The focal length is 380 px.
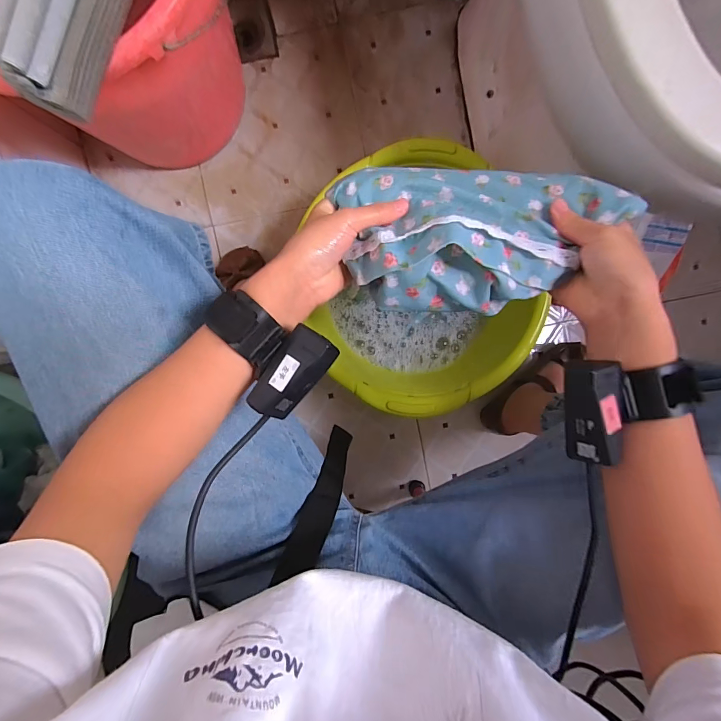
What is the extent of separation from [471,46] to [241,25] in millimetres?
404

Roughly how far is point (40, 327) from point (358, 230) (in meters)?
0.229

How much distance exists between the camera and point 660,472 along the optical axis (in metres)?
0.260

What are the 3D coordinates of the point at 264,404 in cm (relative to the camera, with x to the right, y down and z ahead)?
(-6.8, 3.1, 27.0)

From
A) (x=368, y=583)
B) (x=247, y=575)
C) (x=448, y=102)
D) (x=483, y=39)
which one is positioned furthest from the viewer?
(x=448, y=102)

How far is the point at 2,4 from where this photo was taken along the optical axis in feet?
0.999

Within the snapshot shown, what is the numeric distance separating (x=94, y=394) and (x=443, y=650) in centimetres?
28.2

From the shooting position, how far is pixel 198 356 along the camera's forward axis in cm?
26.4

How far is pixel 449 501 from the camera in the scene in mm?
385

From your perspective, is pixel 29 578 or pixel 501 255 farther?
pixel 501 255

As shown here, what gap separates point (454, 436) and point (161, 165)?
0.700 meters

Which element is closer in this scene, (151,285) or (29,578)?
(29,578)

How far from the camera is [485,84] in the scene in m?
0.635

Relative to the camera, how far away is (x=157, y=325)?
0.969 feet

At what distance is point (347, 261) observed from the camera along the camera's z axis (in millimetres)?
316

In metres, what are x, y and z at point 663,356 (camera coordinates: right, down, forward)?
(0.206, -0.003, 0.259)

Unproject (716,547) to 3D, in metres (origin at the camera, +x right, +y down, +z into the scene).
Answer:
(0.230, 0.121, 0.247)

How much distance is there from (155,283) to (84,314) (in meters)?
0.058

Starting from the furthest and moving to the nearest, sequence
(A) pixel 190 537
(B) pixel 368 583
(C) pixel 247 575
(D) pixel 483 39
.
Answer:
(D) pixel 483 39 > (C) pixel 247 575 > (B) pixel 368 583 > (A) pixel 190 537

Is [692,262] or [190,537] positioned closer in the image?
[190,537]

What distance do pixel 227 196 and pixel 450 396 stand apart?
0.532 m

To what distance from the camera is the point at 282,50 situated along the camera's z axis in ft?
2.201

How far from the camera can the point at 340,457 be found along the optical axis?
0.477 meters
